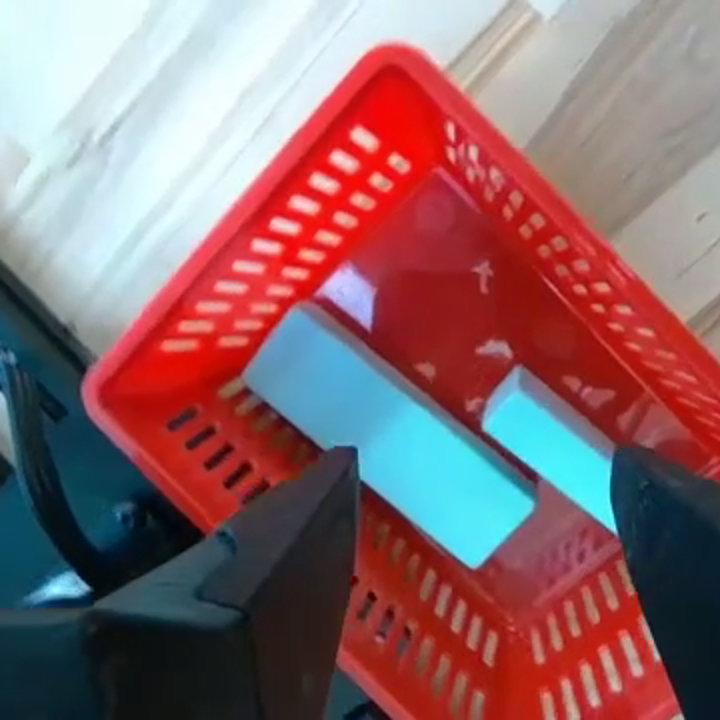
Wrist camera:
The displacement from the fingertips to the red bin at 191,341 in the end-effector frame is 7.3 cm to the left, 0.4 cm up and 6.2 cm forward.
